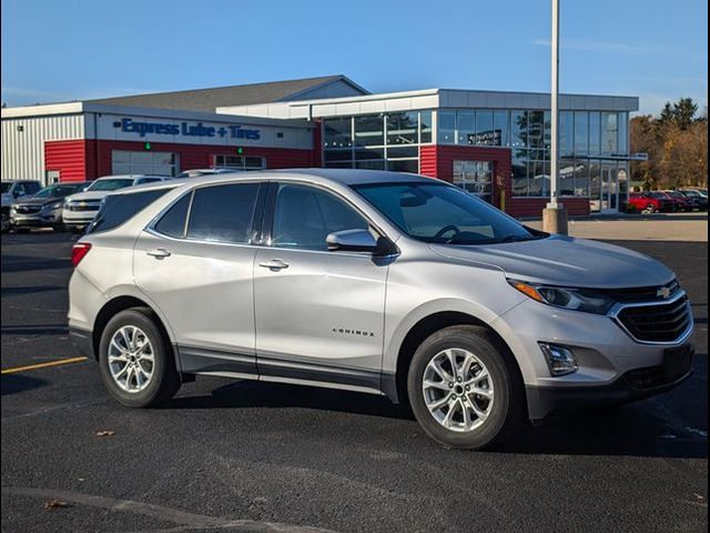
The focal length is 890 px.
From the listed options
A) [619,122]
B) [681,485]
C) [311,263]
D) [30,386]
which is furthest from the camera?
[619,122]

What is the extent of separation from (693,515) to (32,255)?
18.0m

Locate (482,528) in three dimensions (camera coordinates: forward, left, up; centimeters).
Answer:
(425, -61, -125)

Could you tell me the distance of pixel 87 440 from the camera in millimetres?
5715

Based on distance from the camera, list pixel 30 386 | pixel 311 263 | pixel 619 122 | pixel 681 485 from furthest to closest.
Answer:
pixel 619 122 → pixel 30 386 → pixel 311 263 → pixel 681 485

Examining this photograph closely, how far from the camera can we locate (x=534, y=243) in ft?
19.6

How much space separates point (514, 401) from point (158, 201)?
3245 millimetres

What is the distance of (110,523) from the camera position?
431cm

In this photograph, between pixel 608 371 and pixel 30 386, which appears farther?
pixel 30 386

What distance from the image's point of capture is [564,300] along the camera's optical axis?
5141mm

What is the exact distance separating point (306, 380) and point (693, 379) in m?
3.47

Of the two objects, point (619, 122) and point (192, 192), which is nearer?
point (192, 192)

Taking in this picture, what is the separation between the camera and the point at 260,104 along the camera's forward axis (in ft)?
165

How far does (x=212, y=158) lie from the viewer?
141ft

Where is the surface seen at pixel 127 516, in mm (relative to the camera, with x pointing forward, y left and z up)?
(4402, 1134, -1244)

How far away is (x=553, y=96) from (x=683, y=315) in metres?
12.8

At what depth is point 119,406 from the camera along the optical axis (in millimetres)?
6605

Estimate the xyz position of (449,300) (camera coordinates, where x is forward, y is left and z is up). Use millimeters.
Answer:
(5367, -575, -205)

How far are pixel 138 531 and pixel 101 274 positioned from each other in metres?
2.98

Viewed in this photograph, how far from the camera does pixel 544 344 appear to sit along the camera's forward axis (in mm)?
5086

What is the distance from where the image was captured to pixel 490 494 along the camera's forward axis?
15.3 ft

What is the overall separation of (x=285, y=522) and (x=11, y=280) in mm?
12106

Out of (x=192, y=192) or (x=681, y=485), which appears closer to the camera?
(x=681, y=485)
